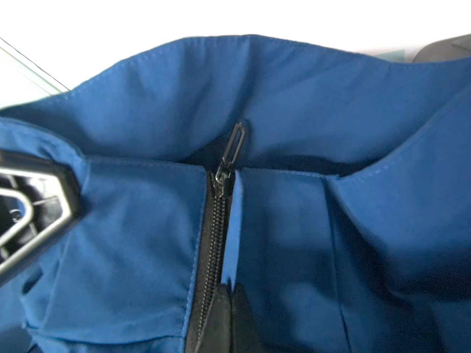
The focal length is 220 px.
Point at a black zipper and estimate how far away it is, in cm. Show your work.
Pixel: (211, 263)
Opposite edges: (200, 245), (224, 249)
Size in pixels = √((224 − 200)² + (249 − 245)²) = 24 px
Actual size ≈ 1.3 cm
Depth = focal length × actual size ÷ size in pixels = 220 × 1.3 ÷ 24 = 11.9 cm
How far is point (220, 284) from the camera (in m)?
0.091
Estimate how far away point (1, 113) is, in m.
0.086
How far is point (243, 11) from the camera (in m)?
0.218
